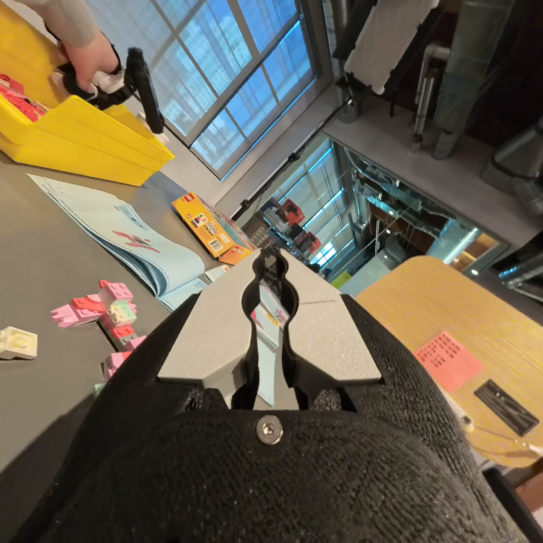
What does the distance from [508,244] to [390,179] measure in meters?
1.84

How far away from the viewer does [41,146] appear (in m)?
0.25

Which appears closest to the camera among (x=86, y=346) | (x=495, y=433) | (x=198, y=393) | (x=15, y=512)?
(x=198, y=393)

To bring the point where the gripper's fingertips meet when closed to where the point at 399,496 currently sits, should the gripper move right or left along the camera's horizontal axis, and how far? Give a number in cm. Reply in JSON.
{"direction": "right", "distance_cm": 2.3}

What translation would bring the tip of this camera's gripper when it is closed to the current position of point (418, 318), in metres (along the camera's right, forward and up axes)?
(0.298, 0.308, -0.108)

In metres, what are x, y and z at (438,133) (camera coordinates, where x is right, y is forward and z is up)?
(1.966, 2.682, 1.630)

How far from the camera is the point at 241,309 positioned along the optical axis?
0.09 meters

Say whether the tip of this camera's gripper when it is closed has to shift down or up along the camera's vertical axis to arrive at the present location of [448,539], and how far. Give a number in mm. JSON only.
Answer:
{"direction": "down", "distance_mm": 57}

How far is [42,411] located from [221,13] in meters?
3.48

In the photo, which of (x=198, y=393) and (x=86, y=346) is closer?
(x=198, y=393)

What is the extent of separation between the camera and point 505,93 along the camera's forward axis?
2.24m

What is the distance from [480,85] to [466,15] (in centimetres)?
48.1

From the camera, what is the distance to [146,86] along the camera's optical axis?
1.341 ft

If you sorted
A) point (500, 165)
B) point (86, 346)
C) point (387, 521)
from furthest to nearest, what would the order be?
1. point (500, 165)
2. point (86, 346)
3. point (387, 521)

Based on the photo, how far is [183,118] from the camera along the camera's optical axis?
2760 mm

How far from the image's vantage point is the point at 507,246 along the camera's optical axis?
2.28 m

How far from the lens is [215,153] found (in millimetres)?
3303

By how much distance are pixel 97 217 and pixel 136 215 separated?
0.10 meters

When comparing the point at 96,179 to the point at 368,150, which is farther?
the point at 368,150

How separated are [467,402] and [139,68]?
2.568 feet

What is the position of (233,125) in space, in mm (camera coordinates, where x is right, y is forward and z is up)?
(-527, 3179, 2038)

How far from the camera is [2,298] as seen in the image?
14.7 centimetres

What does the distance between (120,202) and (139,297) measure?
214mm

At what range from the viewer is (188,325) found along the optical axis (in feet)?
0.27

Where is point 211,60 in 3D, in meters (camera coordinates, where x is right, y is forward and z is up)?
(-0.667, 2.528, 2.339)

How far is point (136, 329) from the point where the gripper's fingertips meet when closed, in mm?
154
